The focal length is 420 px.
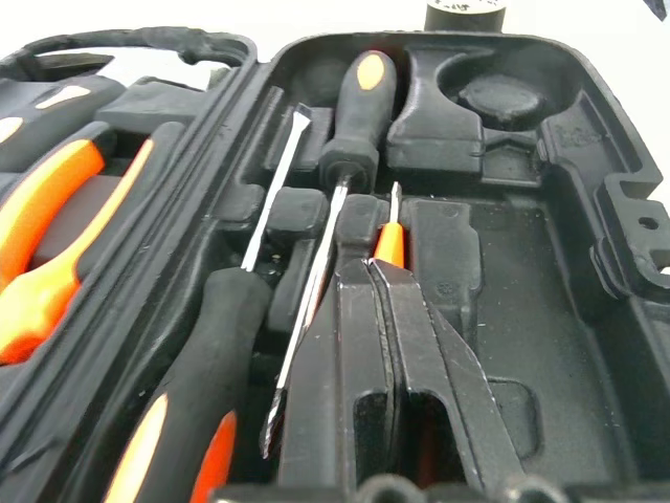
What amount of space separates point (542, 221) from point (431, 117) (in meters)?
0.06

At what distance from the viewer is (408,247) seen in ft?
0.39

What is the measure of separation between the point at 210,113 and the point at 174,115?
0.02m

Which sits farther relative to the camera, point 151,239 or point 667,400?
point 151,239

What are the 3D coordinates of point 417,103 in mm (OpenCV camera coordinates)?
(33, -60, 163)

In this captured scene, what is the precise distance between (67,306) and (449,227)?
4.15 inches

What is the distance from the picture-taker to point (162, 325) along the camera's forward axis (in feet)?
0.34

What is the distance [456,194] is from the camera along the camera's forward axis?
0.15 m

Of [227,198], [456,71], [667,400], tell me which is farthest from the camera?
[456,71]

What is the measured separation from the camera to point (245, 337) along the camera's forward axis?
103mm

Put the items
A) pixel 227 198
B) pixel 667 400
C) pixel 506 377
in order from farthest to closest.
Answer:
pixel 227 198
pixel 506 377
pixel 667 400

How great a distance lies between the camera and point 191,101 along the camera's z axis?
0.18 m

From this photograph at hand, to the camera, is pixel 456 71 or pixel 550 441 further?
pixel 456 71

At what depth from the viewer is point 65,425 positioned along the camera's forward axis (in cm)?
8.6

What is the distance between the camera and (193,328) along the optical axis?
110mm

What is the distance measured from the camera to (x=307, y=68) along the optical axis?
20.0 centimetres

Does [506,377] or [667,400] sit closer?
[667,400]

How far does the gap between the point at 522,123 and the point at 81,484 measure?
18.0 centimetres

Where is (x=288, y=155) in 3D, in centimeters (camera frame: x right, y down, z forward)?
(-1.7, -3.7, 15.5)

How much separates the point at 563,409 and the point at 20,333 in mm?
139

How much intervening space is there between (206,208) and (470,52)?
0.14 meters

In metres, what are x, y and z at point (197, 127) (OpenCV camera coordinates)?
(-0.052, -0.048, 0.156)

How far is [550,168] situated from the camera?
0.14m
